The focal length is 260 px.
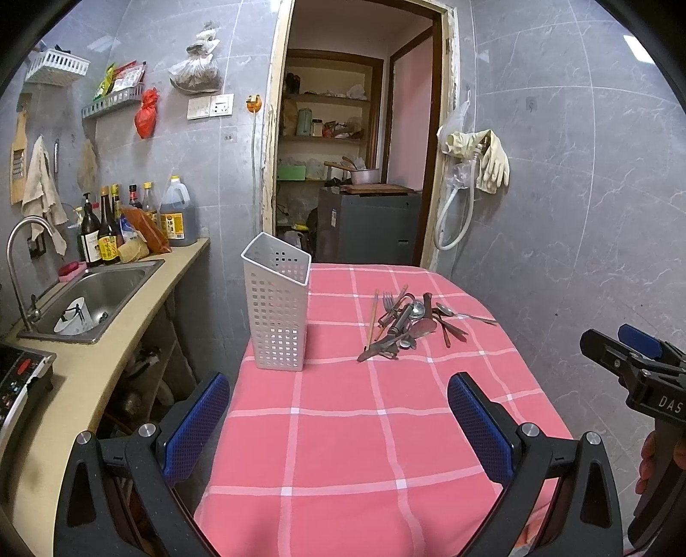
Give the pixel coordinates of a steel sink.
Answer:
[90, 296]

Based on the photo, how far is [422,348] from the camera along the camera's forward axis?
423mm

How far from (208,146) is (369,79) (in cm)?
181.3

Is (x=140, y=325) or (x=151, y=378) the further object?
(x=151, y=378)

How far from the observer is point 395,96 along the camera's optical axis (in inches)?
61.76

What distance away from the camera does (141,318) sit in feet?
1.36

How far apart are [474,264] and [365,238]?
632 mm

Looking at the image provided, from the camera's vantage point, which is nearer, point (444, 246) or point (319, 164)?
point (444, 246)

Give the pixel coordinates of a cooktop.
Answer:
(17, 381)

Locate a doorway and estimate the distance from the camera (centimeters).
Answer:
[352,172], 159.4 centimeters

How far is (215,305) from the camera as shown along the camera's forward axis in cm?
103.0

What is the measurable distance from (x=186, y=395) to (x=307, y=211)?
65.40 inches

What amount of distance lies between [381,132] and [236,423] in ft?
7.37

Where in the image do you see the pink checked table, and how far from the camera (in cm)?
(343, 429), 27.1 cm

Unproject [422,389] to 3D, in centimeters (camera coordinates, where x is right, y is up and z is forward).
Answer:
(11.7, -12.6, 33.8)

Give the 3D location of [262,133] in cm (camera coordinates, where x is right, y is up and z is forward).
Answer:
(-26.8, 58.3, 77.0)

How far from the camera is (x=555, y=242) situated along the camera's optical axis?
23.57 inches

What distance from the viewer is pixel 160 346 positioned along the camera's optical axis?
854mm

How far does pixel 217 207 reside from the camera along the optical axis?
0.86 m

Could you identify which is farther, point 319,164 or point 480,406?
point 319,164

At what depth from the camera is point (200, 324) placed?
1053 mm

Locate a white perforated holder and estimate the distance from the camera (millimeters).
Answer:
[277, 311], 314 millimeters
